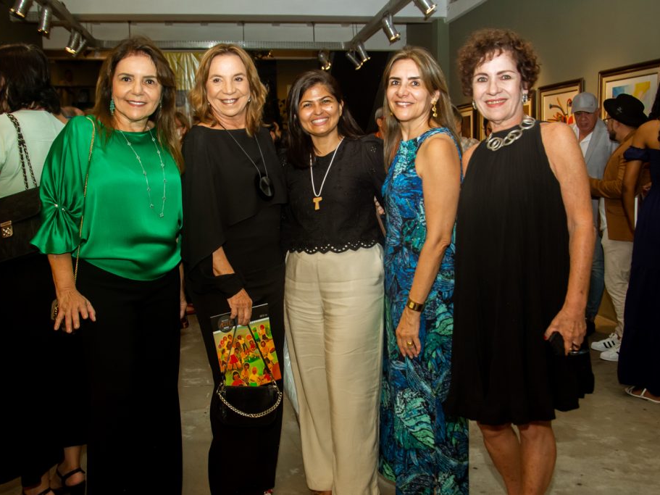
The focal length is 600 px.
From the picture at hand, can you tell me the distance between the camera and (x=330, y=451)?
2628 mm

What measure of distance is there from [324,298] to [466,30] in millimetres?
7006

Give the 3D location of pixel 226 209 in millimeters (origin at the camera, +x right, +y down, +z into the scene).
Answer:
(-412, -150, 2373)

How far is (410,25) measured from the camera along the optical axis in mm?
10697

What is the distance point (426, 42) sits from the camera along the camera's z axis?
389 inches

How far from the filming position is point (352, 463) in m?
2.48

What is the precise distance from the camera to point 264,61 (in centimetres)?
1249

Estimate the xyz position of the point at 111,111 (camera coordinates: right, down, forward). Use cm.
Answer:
(-80, -50, 218)

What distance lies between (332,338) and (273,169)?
0.74 m

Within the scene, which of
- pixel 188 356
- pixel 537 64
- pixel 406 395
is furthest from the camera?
pixel 188 356

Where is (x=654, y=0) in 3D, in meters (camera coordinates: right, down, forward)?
(2.69, -2.05, 5.05)

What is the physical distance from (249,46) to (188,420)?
317 inches

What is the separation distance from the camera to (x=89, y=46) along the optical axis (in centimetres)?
980

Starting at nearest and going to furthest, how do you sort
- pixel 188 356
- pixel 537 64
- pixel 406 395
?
pixel 537 64
pixel 406 395
pixel 188 356

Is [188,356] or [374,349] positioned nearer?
[374,349]

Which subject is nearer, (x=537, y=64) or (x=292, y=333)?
(x=537, y=64)

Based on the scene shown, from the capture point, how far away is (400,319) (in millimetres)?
2344

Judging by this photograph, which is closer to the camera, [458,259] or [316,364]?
[458,259]

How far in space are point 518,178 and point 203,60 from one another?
1310 mm

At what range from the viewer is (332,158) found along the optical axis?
8.25 ft

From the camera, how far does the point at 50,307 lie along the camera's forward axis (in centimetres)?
242

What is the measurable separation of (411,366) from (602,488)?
1177mm

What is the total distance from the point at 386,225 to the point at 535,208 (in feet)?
2.18
